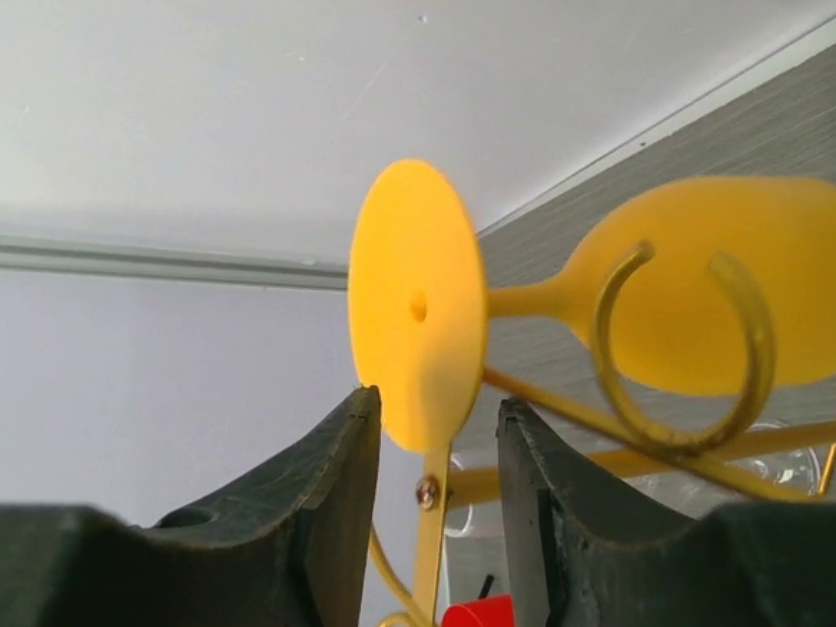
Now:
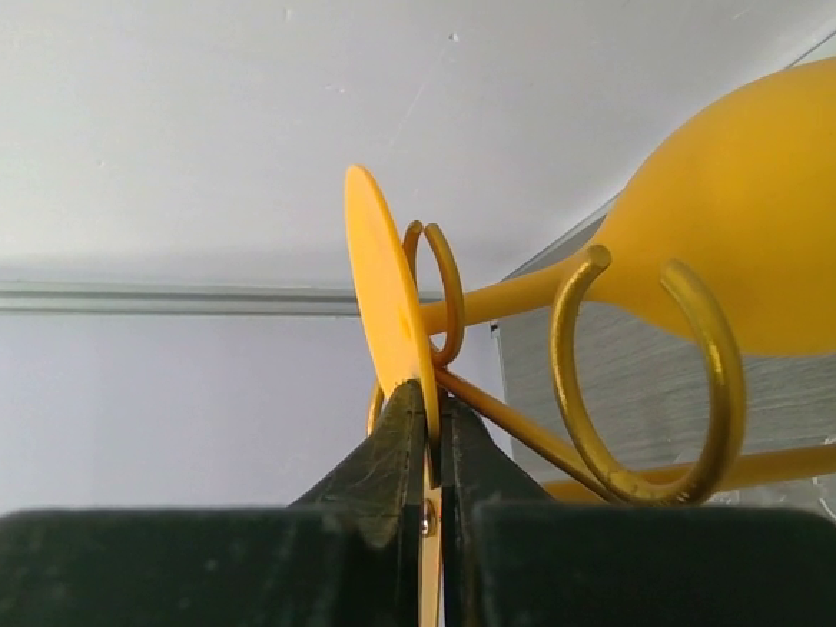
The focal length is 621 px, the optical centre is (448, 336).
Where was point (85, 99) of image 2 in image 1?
[19, 38]
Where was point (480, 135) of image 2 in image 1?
[434, 118]
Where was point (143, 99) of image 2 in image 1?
[87, 45]
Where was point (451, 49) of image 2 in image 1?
[420, 31]
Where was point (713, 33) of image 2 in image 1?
[665, 45]
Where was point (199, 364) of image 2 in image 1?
[116, 329]
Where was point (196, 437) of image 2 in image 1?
[111, 405]
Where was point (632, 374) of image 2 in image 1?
[560, 359]
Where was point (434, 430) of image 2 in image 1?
on the gripper
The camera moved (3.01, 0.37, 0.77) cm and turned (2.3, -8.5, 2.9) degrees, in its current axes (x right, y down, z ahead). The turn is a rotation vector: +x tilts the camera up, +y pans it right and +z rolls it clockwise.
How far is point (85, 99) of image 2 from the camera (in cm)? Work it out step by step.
Match in image 1: (19, 38)
Lens distortion: small
Corrected for the turn = (19, 38) rotated by (-2.3, 8.5, -2.9) degrees = (137, 109)
Disparity in x = 137 - 85 = 52 px
Pixels from centre = 137 - 448 = -311 px
Depth = (focal length × move right - pixels from centre × move ahead) / disparity = (621 × 3.01 - (-311) × 0.77) / 52 = (1869.21 - (-239.47)) / 52 = 2108.68 / 52 = 40.6 cm
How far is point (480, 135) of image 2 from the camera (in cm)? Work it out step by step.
Match in image 1: (434, 118)
Lens distortion: small
Corrected for the turn = (434, 118) rotated by (-2.3, 8.5, -2.9) degrees = (516, 143)
Disparity in x = 516 - 480 = 36 px
Pixels from centre = 516 - 448 = 68 px
Depth = (focal length × move right - pixels from centre × move ahead) / disparity = (621 × 3.01 - 68 × 0.77) / 36 = (1869.21 - 52.36) / 36 = 1816.85 / 36 = 50.5 cm
